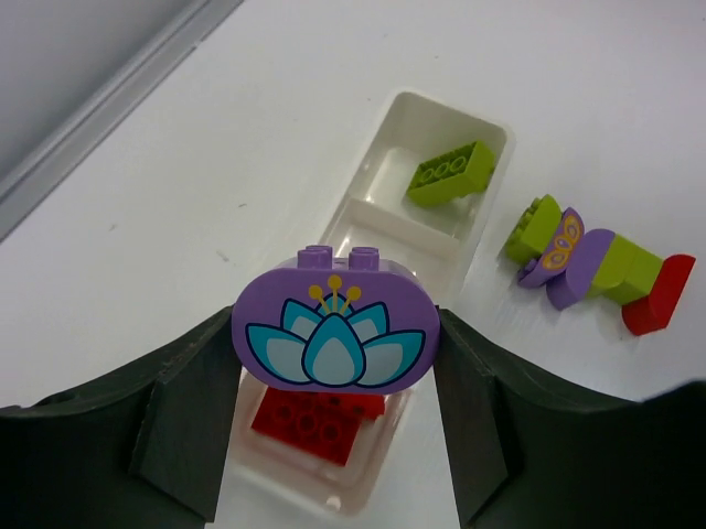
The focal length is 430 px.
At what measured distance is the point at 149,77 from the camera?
38.9 centimetres

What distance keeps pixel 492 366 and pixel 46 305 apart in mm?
338

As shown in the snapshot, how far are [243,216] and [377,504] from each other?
0.751ft

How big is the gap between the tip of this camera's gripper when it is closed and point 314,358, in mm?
25

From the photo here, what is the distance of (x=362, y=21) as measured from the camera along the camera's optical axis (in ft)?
1.38

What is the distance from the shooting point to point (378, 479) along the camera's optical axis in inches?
9.00

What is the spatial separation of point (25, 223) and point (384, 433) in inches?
12.42

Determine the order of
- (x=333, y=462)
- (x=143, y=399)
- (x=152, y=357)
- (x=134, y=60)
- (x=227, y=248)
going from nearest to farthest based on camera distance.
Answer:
(x=143, y=399)
(x=152, y=357)
(x=333, y=462)
(x=227, y=248)
(x=134, y=60)

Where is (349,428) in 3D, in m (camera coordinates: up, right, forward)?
(-0.097, -0.005, 0.257)

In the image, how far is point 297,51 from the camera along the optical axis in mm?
405

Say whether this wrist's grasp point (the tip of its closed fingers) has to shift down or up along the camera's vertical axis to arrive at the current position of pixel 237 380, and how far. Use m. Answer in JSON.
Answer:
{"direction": "down", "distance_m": 0.018}

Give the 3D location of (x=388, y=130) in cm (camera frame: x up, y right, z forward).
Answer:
(10.4, 2.4, 33.3)

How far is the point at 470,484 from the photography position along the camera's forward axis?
3.88 inches

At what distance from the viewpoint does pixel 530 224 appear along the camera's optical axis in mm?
317

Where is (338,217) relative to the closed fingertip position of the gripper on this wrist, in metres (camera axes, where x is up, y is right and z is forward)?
(0.052, -0.007, 0.159)

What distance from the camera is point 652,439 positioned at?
0.04m

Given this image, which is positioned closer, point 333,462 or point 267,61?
point 333,462

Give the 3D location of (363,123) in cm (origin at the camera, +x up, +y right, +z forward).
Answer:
(12.4, 0.6, 37.9)

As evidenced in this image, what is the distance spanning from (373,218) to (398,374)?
207 millimetres

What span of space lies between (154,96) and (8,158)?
0.422 feet

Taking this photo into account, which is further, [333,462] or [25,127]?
[25,127]

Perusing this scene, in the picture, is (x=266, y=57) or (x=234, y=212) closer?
(x=234, y=212)

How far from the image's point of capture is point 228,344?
0.13m

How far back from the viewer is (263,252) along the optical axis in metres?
0.33

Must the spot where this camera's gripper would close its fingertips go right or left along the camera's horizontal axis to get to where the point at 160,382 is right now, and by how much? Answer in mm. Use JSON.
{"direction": "left", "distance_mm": 32}

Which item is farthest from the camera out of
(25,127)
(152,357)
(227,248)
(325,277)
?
(25,127)

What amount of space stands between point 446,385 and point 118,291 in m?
0.28
